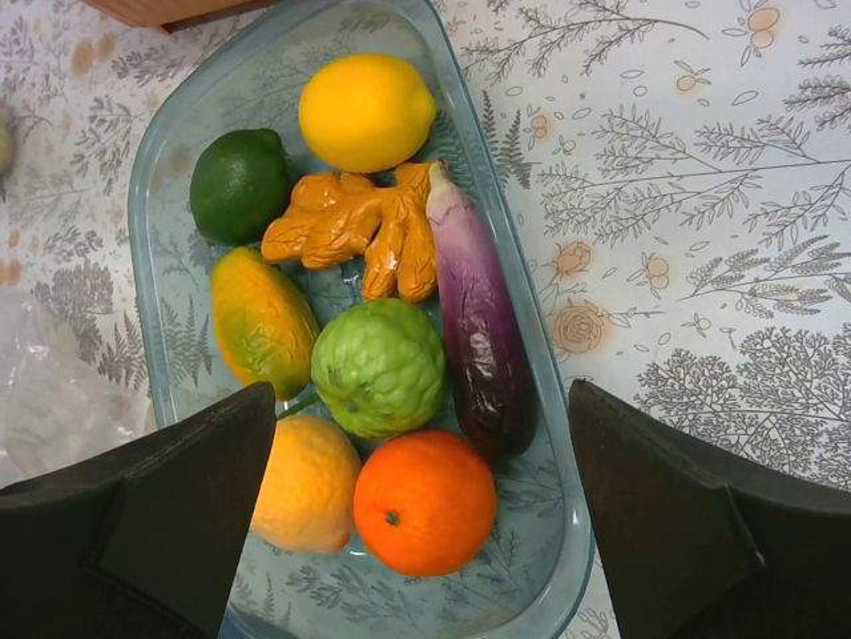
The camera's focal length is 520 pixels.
side-to-side offset of the yellow citrus at x=367, y=107 from fingertips
Answer:
left 3 cm
Can you tell how far the yellow citrus at x=367, y=107 is from the camera?
Answer:
29 cm
Tell me how much farther the gripper must advance to line up with the purple eggplant at x=486, y=356.
Answer:
8 cm
Work out how far the gripper fingertips are from the green fruit at x=379, y=358.
Answer:
11 cm
